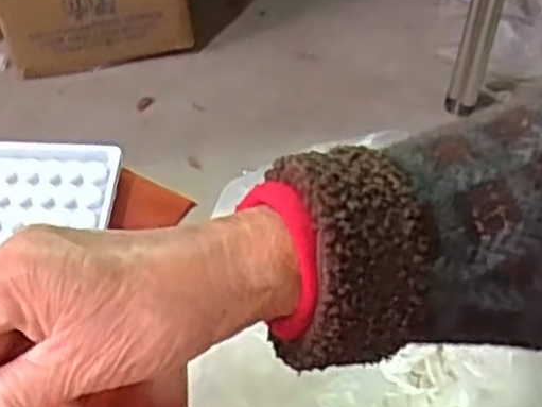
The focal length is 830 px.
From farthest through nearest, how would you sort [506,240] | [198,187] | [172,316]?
1. [198,187]
2. [506,240]
3. [172,316]

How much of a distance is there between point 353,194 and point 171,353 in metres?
0.088

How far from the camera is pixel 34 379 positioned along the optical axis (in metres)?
0.299

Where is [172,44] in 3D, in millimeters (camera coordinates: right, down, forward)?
(-153, -246, 1259)

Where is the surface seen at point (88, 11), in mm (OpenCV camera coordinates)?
(-269, -282, 1187)

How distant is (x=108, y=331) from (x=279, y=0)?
3.771 ft

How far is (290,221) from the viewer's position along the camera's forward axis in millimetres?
316

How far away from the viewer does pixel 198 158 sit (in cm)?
114.4

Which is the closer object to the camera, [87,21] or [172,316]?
[172,316]

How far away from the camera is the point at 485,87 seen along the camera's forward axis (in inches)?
47.05

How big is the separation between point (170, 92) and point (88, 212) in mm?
820

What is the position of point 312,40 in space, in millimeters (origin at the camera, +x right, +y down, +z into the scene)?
(65, -255, 1291)

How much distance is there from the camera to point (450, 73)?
1.215 metres

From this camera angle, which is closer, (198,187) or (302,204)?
(302,204)

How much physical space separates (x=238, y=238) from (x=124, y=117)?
902mm

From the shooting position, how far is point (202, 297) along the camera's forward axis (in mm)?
296

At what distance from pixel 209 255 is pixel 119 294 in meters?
0.036

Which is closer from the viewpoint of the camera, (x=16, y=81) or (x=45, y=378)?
(x=45, y=378)

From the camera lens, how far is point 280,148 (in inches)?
46.50

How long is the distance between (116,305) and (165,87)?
0.952 m

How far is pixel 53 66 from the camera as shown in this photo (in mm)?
1249

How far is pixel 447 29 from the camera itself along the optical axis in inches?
50.67

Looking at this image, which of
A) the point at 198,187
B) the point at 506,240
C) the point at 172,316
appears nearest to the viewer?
the point at 172,316
